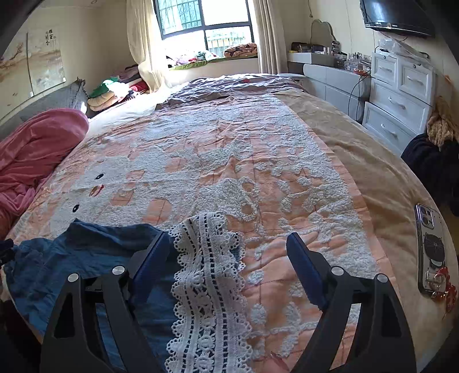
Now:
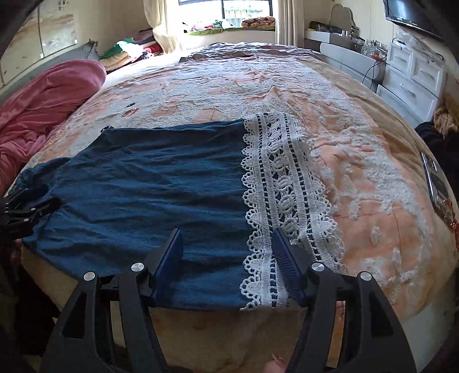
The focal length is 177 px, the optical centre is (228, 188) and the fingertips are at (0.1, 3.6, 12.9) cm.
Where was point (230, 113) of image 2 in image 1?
[179, 207]
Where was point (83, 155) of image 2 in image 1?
[59, 245]
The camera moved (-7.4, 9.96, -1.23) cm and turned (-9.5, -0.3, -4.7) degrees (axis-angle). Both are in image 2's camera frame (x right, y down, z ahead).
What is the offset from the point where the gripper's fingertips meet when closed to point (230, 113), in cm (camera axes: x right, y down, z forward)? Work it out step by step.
Match in image 1: (179, 207)
Lens distortion: too large to triangulate
Depth by eye ≈ 26.2 cm
Right of the camera ≈ 0.4 cm
Down from the camera ≈ -11.9 cm
Offset = (right, down, depth) - fingertips = (0.4, -11.9, 26.2) - (0.1, 3.6, 12.9) = (0.3, -15.5, 13.3) cm
If I closed now, would that point be between the fingertips? no
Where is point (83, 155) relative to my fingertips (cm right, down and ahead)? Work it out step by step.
Match in image 1: (59, 245)
Lens distortion: too large to triangulate
Depth by eye ≈ 21.0 cm
Right of the camera ≈ -23.3 cm
Down from the camera ≈ -5.3 cm
Offset = (right, down, depth) - fingertips = (-23.3, -5.3, 21.0) - (0.1, 3.6, 12.9) = (-23.4, -8.9, 8.1) cm
If I closed now, would that point be between the fingertips? no
